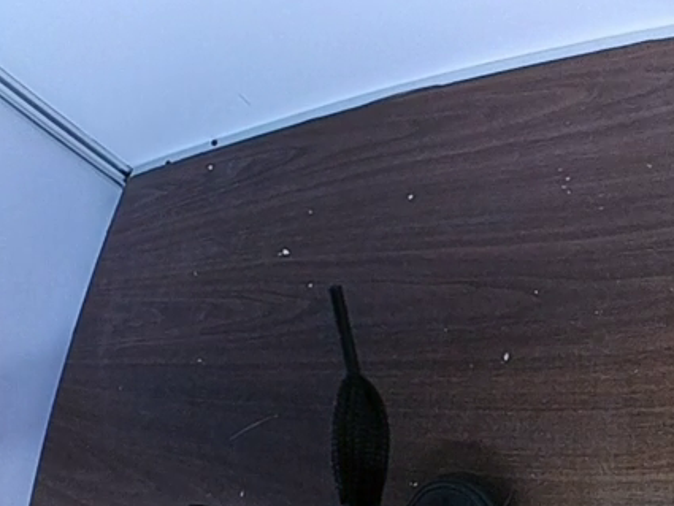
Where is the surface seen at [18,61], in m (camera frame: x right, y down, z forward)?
(-0.451, -0.268, 0.635)

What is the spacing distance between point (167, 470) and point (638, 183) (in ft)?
1.635

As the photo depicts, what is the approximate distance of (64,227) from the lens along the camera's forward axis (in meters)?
0.756

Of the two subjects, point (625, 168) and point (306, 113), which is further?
point (306, 113)

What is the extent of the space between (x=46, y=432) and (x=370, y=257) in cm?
50.8

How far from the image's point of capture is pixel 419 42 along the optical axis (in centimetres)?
51.7

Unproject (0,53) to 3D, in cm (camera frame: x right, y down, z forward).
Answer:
(-47.5, -27.8, 62.0)

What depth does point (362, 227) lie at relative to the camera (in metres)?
0.500

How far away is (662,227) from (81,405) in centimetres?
65.4

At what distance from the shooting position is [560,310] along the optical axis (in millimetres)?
365

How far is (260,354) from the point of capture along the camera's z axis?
49.4 cm

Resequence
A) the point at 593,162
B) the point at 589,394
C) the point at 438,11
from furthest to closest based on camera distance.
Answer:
the point at 438,11 → the point at 593,162 → the point at 589,394

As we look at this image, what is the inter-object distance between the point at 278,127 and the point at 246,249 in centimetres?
17.0

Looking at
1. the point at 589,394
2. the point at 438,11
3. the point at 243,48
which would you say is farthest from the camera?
the point at 243,48

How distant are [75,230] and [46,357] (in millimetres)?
202

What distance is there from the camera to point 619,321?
0.337 m

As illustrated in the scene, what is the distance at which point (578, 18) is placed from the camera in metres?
0.442

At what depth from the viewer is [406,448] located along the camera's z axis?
0.379 meters

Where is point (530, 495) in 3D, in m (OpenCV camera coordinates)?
(0.127, 0.161, 0.316)

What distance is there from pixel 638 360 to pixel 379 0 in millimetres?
391

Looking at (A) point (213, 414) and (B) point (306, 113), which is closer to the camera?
(A) point (213, 414)

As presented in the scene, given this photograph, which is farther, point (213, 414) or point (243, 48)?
point (243, 48)

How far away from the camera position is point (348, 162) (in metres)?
0.551
